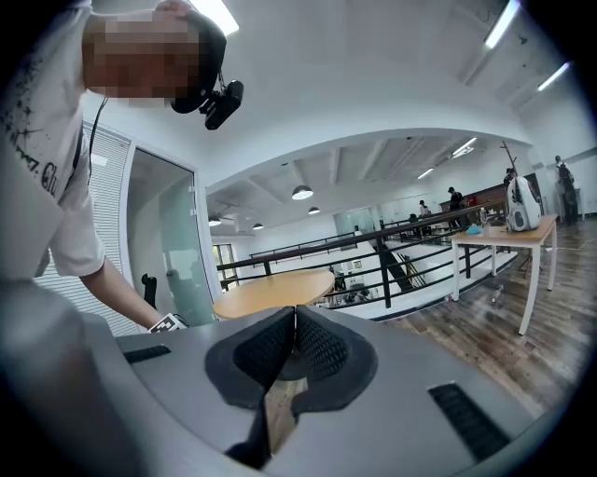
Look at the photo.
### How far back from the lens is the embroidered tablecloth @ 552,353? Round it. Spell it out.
Not in frame.

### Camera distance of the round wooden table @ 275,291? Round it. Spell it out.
One hundred three centimetres.

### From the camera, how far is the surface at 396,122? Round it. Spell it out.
One hundred thirty-two centimetres.

